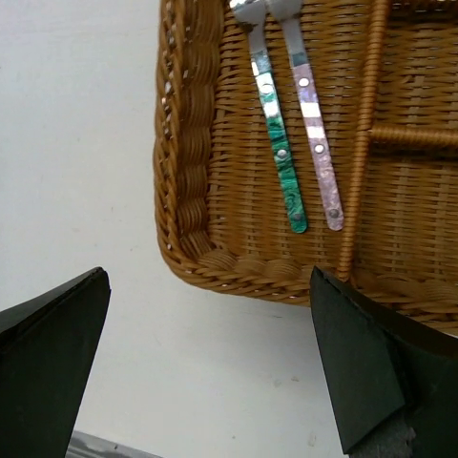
* **lens-to-thin utensil located at column 291, row 28 distance:** 0.256m.
* **the brown woven wicker tray located at column 432, row 242 distance to camera:** 0.250m.
* **the thin utensil located at column 291, row 28 horizontal side vs hand:** Right.
* **the brown woven wicker tray located at column 432, row 242 lateral side relative to the gripper:** Right.
